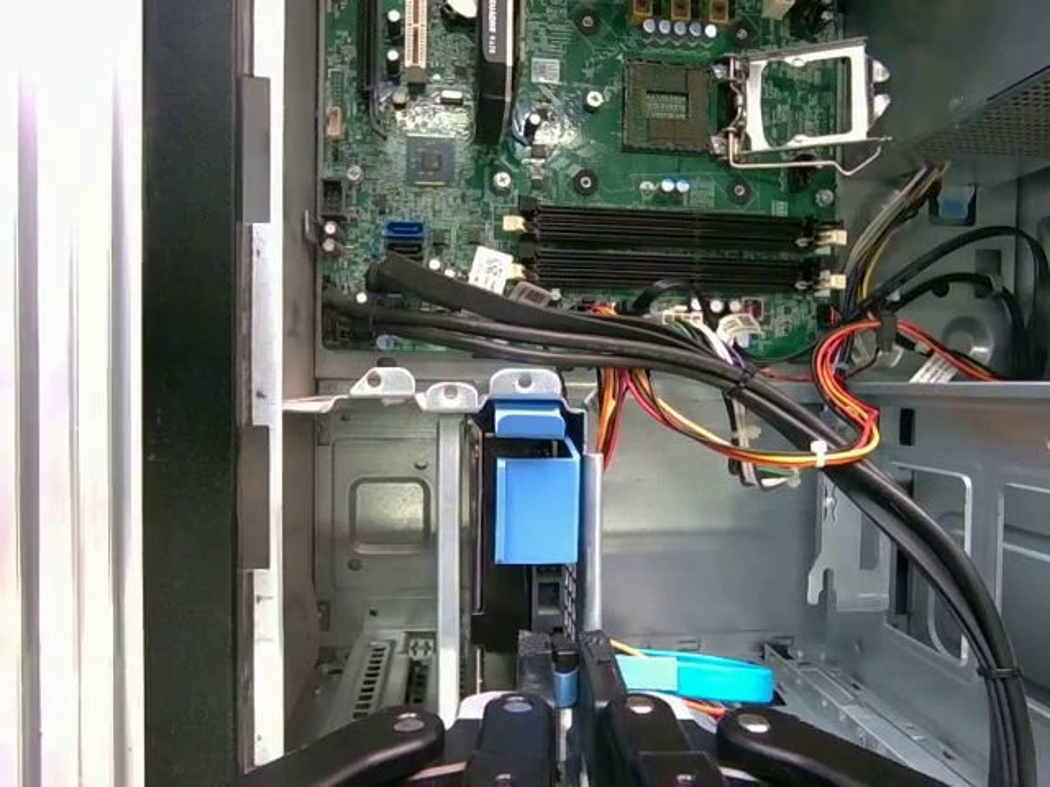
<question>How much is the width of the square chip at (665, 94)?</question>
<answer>41 mm</answer>
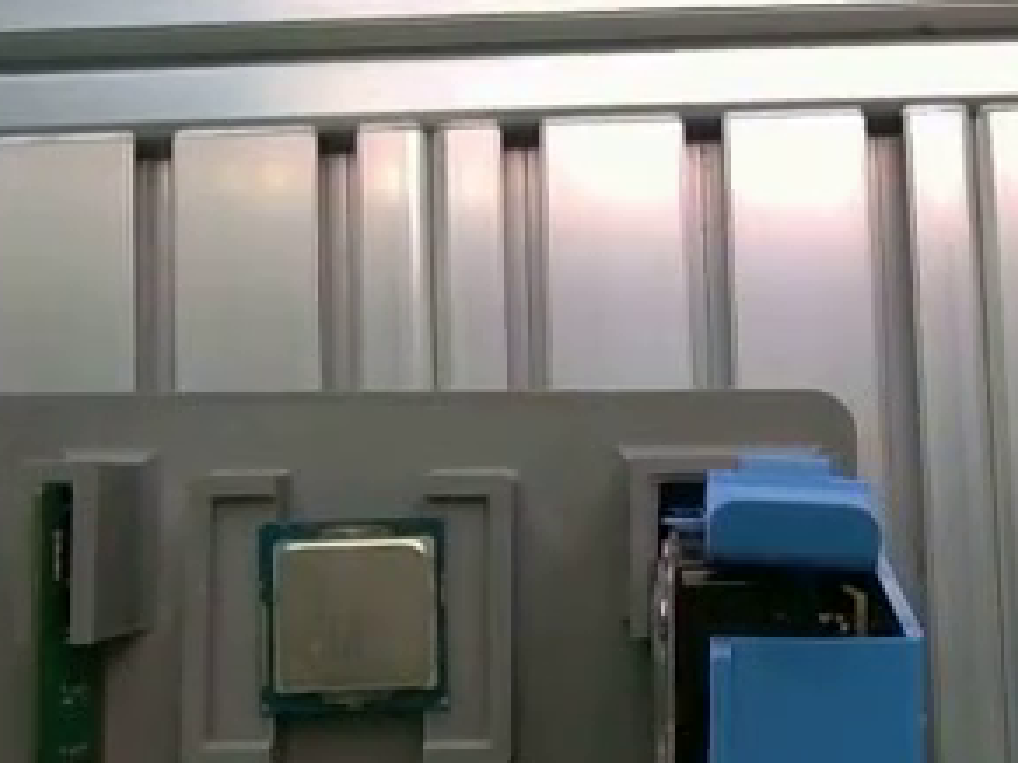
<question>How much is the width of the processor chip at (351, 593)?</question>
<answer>34 mm</answer>
